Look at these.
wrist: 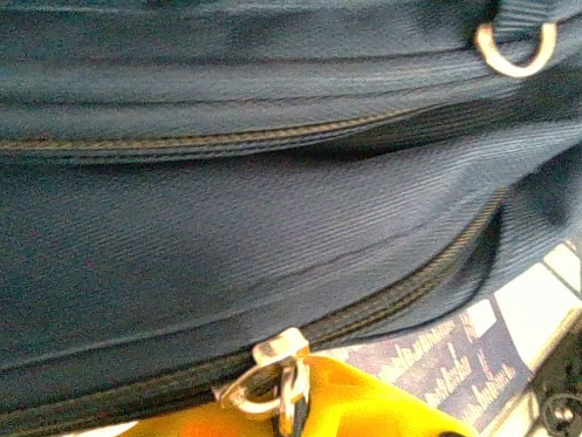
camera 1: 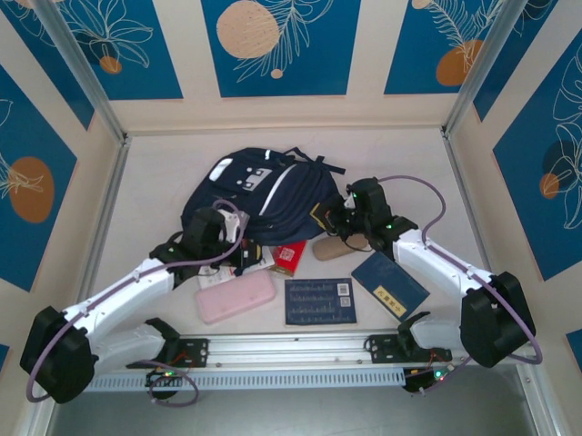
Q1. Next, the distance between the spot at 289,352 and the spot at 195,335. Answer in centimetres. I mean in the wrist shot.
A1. 1.5 centimeters.

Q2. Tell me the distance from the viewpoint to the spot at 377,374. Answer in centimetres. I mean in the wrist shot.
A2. 26.0 centimeters.

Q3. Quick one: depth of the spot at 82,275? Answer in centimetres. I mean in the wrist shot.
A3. 6.8 centimeters.

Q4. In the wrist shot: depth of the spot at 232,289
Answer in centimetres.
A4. 7.1 centimeters.

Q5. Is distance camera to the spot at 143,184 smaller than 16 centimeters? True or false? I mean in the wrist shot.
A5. True.

